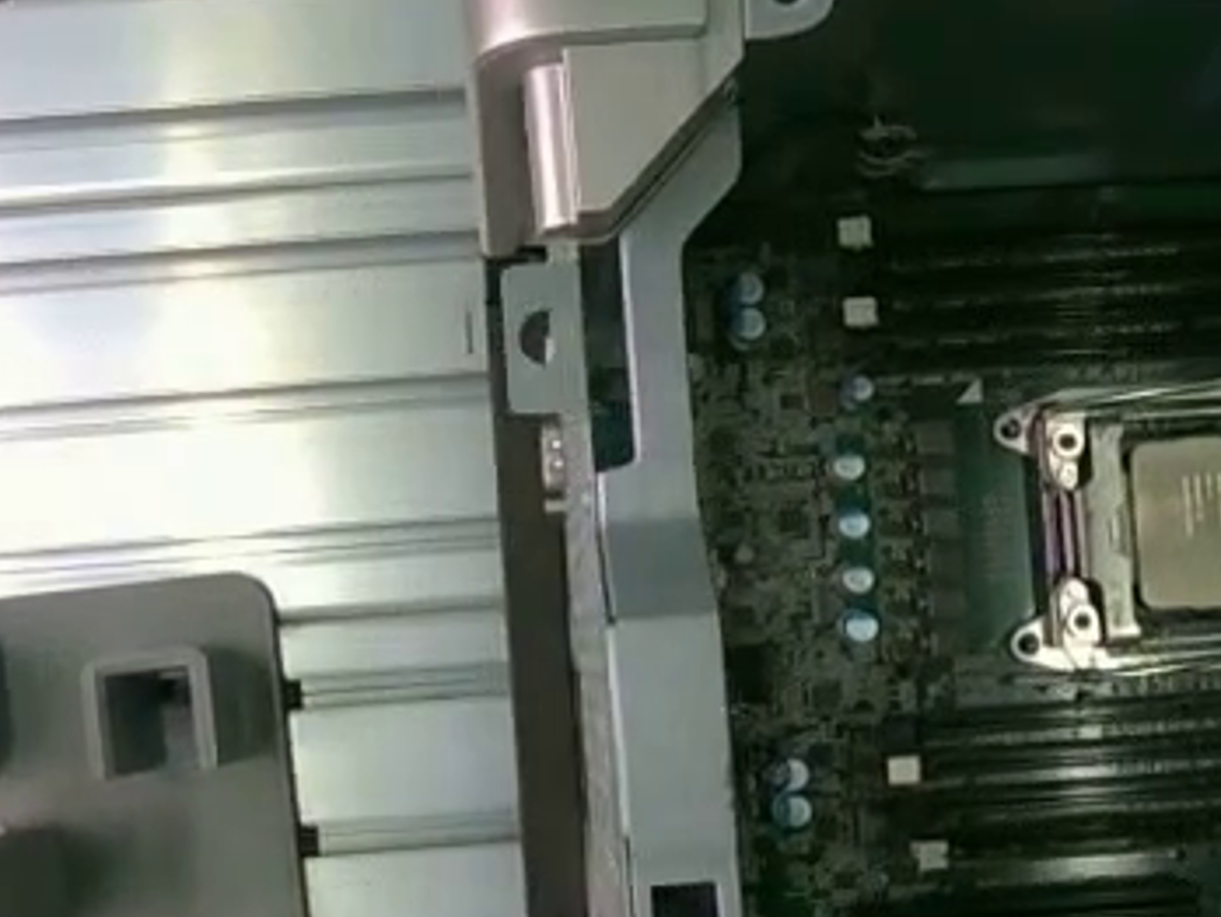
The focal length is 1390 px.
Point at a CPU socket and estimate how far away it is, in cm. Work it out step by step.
Position in the image: (1201, 505)
Edges: (1186, 387), (1206, 667)
Apparent size = sqrt((1206 - 1186)**2 + (667 - 387)**2) = 281 px
True size ~ 7.3 cm
Distance from the camera = focal length * true size / apparent size = 1390 * 7.3 / 281 = 36.1 cm
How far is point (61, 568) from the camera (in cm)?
37.3
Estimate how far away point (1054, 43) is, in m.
0.264
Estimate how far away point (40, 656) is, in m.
0.365
